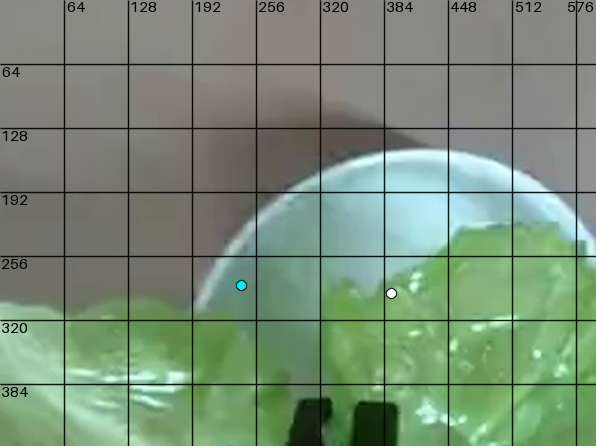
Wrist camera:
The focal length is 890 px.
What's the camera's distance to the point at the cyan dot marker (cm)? 24.3 centimetres
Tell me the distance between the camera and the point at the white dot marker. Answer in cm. 17.2 centimetres
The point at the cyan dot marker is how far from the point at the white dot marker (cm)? 7.8 centimetres
